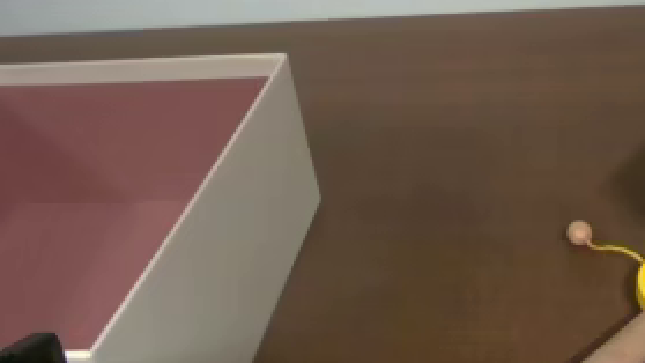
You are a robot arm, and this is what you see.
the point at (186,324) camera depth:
11 inches
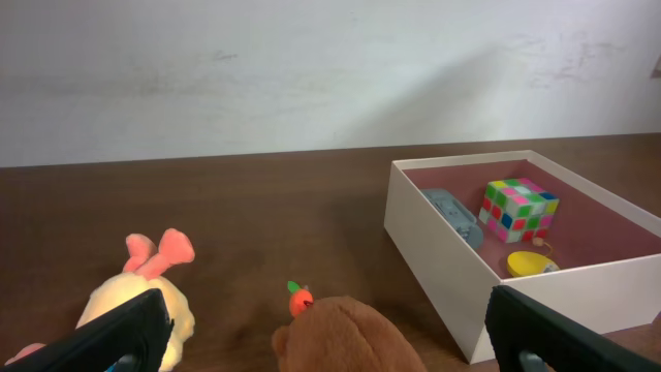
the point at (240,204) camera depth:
18 inches
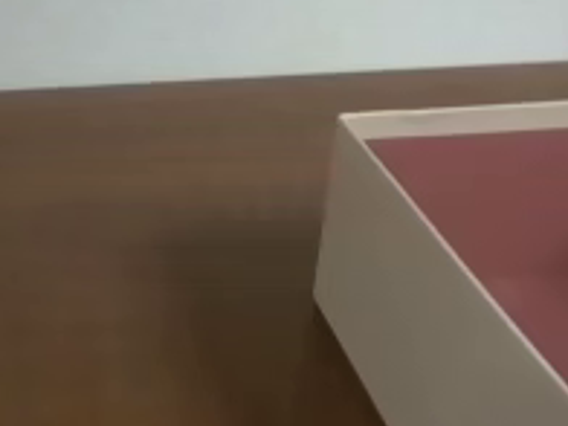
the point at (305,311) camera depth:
17 inches
